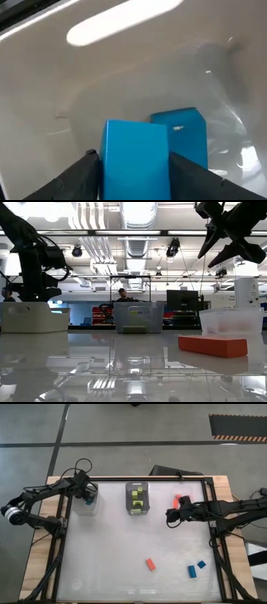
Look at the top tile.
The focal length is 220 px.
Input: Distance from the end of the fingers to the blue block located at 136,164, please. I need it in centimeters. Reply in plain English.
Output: The fingertips are 1.3 centimeters from the blue block located at 136,164.
